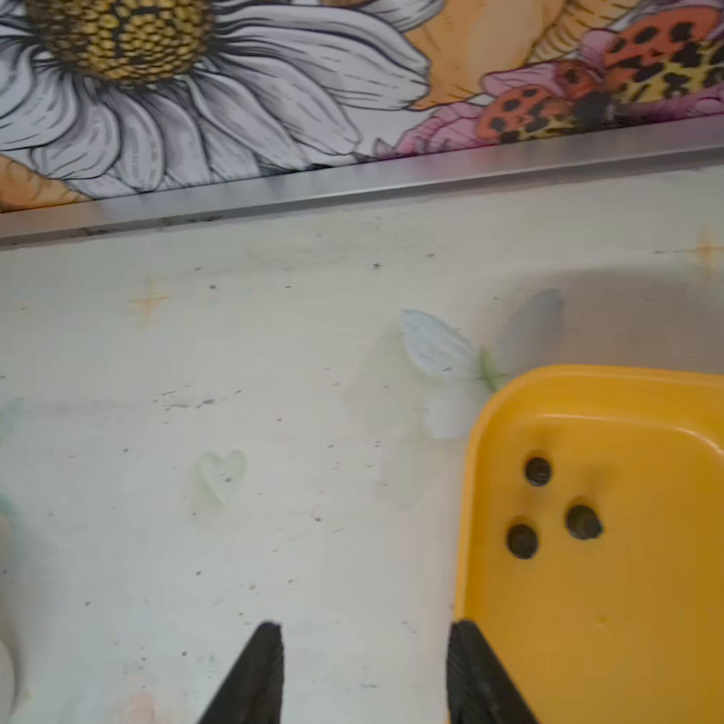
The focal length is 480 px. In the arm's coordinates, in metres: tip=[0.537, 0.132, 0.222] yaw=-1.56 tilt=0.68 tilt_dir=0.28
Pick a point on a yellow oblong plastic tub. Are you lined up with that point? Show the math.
Yellow oblong plastic tub: at (678, 633)
Going straight down, the gripper lands at: (429, 528)
Gap right in the picture ≈ 0.132 m
Gap up in the picture ≈ -0.048 m
Picture right, in the arm's axes = (cos(yaw), sin(yaw)) = (cos(-1.56), sin(-1.56)) = (0.011, -1.000)
Picture up, in the arm's axes = (-sin(yaw), cos(yaw)) = (1.000, 0.011)
Move = gap right × picture right + gap up × picture up = 0.132 × (0.011, -1.000) + (-0.048) × (1.000, 0.011) = (-0.047, -0.133) m
New position = tip + move = (0.537, 0.132) + (-0.047, -0.133) = (0.490, -0.001) m
Distance to move = √((-0.047)² + (-0.133)²) = 0.141 m
Lined up (within 0.02 m)? 0.141 ≥ 0.02, so no
